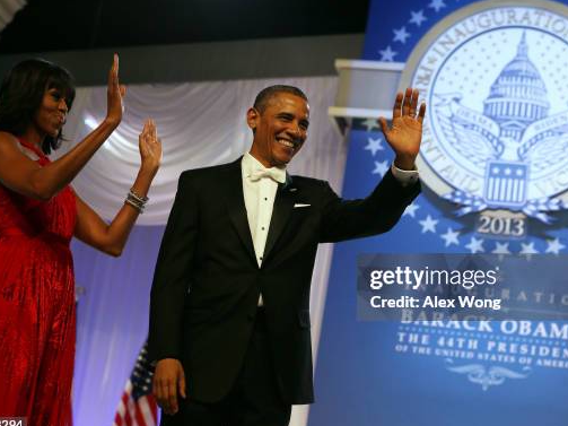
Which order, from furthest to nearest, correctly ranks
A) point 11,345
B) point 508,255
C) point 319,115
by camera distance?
point 319,115 → point 508,255 → point 11,345

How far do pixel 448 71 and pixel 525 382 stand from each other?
1770mm

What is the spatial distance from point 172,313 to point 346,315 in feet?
8.85

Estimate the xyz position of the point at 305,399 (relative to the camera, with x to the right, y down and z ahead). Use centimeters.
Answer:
(5, 47, 221)

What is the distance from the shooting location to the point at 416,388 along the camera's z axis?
4569mm

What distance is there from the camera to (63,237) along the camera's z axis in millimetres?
2287

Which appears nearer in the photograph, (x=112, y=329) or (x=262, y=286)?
(x=262, y=286)

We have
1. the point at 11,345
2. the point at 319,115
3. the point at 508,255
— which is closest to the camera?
the point at 11,345

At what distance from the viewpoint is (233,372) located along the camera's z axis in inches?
84.5

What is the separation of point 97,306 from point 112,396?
0.75 metres

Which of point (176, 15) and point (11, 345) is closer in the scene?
point (11, 345)

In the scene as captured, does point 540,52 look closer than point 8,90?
No

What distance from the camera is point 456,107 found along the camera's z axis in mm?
4905

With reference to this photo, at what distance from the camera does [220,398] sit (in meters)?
2.13

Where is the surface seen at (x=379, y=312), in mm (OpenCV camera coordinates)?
(340, 352, 3124)

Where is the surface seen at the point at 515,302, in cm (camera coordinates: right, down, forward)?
(115, 44, 435)

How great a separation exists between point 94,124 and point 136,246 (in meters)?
1.08

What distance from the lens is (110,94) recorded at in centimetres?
220

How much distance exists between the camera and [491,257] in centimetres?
446

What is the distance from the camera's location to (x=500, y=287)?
4165 mm

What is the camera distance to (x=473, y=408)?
4.45m

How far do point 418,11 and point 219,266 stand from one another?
343cm

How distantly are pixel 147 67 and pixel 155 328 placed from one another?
207 inches
